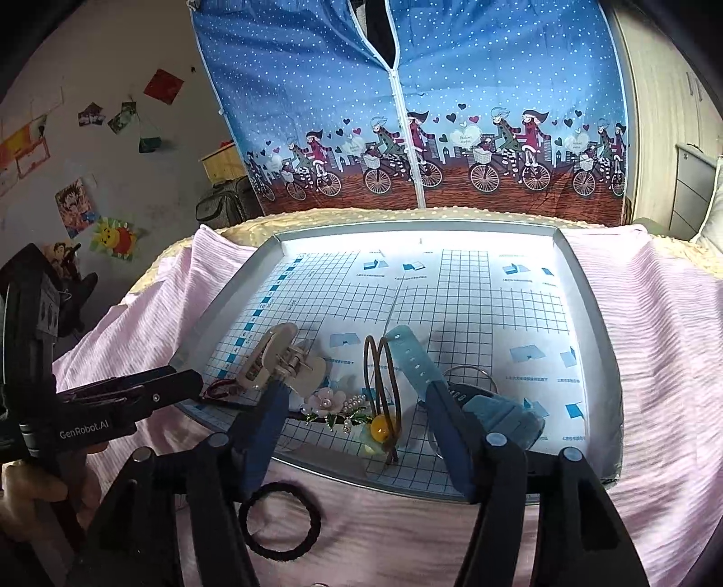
> How far does the camera sit from the spot at pixel x=569, y=441 in centimeters? Answer in JSON.
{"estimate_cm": 12.0}
> Compute the depth of the spot at pixel x=145, y=384 in camera coordinates. (in centimeters) Answer in JSON.
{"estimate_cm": 12.6}
> So how far away from us is the spot at pixel x=331, y=245 in this picture in centimeters? Answer in JSON.
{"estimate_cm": 33.3}
> Depth estimate for the spot at pixel x=253, y=470, please. (in centimeters) Answer in JSON.
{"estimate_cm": 6.7}
> Given 30 cm, is the spot at pixel x=296, y=360 nearer the camera than that? Answer in JSON.
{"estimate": true}
> Estimate how far from the lens the spot at pixel x=307, y=251 is. (in centimeters) Answer in JSON.
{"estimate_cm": 34.9}
> What is the depth value of the spot at pixel x=225, y=139 in centimeters? Answer in JSON.
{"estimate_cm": 196.8}
> need distance the spot at pixel x=145, y=384 to the spot at pixel x=296, y=360
(in centimeters) Answer in JSON.
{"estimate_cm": 10.5}
